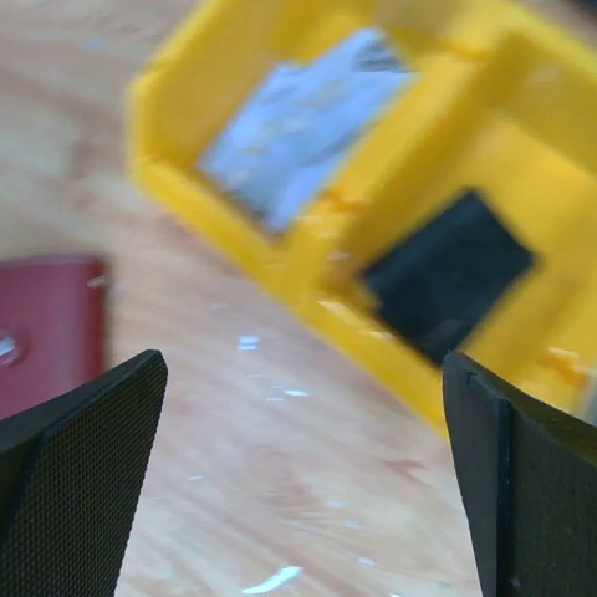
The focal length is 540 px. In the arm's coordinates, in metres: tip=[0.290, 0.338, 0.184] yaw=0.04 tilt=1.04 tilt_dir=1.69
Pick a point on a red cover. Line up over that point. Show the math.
Red cover: at (41, 292)
Going straight down, the gripper lands at: (356, 376)
Error right in the image ~ -0.183 m
Error up in the image ~ 0.049 m
Image right, in the arm's axes = (cos(yaw), sin(yaw)) = (cos(0.04), sin(0.04)) = (0.999, 0.040)
Image up, in the arm's axes = (-sin(yaw), cos(yaw)) = (-0.040, 0.999)
Move = error right * image right + error up * image up = -0.183 * (0.999, 0.040) + 0.049 * (-0.040, 0.999) = (-0.185, 0.042) m
Target = tip + move = (0.290, 0.338) + (-0.185, 0.042) = (0.105, 0.380) m
Length of the move = sqrt((-0.185)**2 + 0.042**2) = 0.190 m
Lined up to begin with (within 0.02 m)? 0.190 >= 0.02, so no
